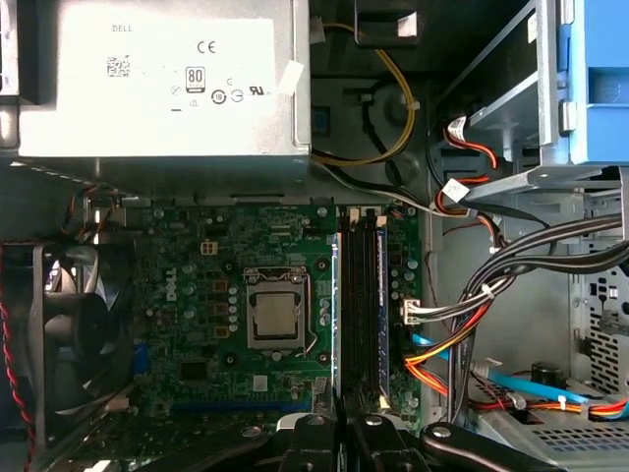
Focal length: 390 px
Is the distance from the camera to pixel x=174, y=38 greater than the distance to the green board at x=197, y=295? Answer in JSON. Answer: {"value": false}
